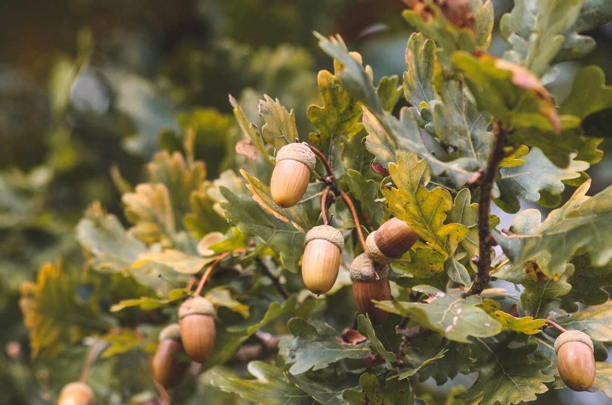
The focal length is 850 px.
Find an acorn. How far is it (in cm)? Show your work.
Pixel: (197, 328)
Opposite edges: (195, 295), (200, 362)
Span in the image = √((200 - 195)² + (362 - 295)²) = 67 px
Real span ≈ 3.3 cm
Depth = focal length × real span / span in the image = 850 × 3.3 / 67 = 41.9 cm
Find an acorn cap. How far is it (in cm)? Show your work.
Pixel: (325, 235)
Opposite edges: (309, 230), (343, 241)
Span in the image = √((343 - 309)² + (241 - 230)²) = 36 px
Real span ≈ 1.5 cm
Depth = focal length × real span / span in the image = 850 × 1.5 / 36 = 35.4 cm
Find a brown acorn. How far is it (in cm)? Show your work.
Pixel: (369, 287)
Opposite edges: (363, 252), (377, 324)
Span in the image = √((377 - 363)² + (324 - 252)²) = 73 px
Real span ≈ 3.2 cm
Depth = focal length × real span / span in the image = 850 × 3.2 / 73 = 37.3 cm
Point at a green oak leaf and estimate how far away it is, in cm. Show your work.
Pixel: (447, 314)
Opposite edges: (376, 303), (500, 327)
Span in the image = √((500 - 376)² + (327 - 303)²) = 126 px
Real span ≈ 4.8 cm
Depth = focal length × real span / span in the image = 850 × 4.8 / 126 = 32.4 cm
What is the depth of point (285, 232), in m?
0.398
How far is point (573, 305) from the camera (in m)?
0.386
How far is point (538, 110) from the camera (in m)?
0.303
